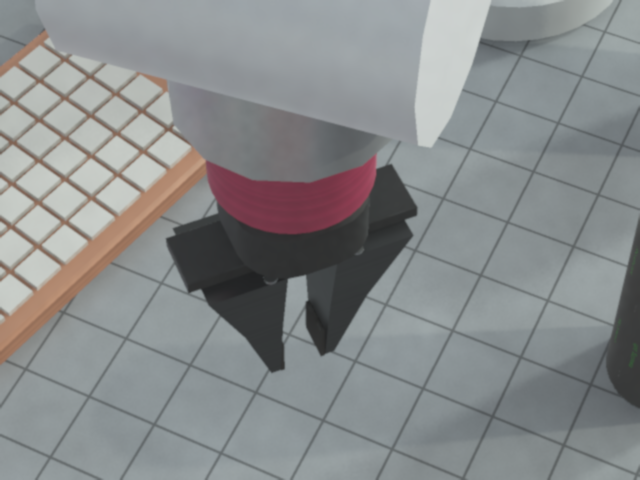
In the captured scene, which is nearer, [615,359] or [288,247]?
[288,247]

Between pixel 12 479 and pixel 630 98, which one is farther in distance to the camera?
pixel 630 98

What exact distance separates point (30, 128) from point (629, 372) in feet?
1.095

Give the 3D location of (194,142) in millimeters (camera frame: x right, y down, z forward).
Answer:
(-41, -32, 524)

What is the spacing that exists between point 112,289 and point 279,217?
27.2cm

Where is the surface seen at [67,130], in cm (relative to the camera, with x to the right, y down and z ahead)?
(-13.1, -5.7, 84.1)

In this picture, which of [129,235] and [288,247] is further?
[129,235]

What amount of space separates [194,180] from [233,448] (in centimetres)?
15.4

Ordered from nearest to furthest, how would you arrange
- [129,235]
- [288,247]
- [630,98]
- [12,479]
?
1. [288,247]
2. [12,479]
3. [129,235]
4. [630,98]

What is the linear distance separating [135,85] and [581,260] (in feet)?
0.824

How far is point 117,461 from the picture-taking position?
0.750 m

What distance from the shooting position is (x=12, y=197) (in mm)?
818

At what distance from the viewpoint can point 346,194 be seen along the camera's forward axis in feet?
1.807

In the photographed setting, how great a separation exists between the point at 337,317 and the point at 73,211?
22.1 cm

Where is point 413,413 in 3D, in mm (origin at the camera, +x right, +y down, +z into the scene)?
(44, 82, 761)

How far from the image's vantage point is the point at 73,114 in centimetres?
84.7

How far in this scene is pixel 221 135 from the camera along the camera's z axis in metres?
0.509

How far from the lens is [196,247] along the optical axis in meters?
0.593

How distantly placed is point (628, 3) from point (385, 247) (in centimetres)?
36.3

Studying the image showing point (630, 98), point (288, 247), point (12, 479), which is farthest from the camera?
point (630, 98)

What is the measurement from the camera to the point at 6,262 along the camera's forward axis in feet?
2.608

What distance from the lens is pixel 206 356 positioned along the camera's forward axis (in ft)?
2.563

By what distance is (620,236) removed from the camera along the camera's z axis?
2.674 feet
